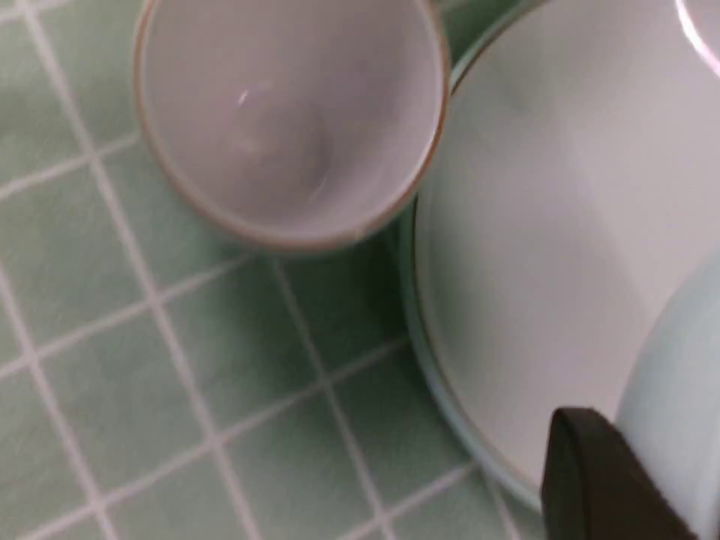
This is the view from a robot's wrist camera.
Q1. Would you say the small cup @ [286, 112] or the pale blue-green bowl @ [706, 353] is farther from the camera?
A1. The small cup.

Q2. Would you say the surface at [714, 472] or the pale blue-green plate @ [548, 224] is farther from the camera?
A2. The pale blue-green plate @ [548, 224].

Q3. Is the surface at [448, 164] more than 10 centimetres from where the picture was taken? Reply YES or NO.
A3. YES.

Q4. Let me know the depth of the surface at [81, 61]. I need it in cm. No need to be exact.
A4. Roughly 22 centimetres.

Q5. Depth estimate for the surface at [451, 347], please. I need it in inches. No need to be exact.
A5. Roughly 9 inches.

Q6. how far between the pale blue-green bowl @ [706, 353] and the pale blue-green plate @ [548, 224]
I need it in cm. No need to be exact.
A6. Roughly 14 centimetres.

